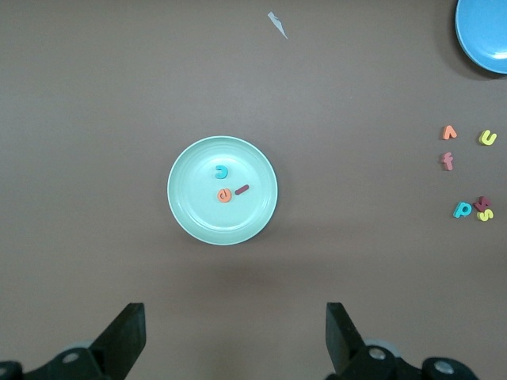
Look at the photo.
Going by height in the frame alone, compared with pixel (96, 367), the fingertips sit higher.
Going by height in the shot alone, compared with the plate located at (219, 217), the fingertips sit lower.
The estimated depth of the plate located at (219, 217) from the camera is 57 cm.
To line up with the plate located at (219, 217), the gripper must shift left.
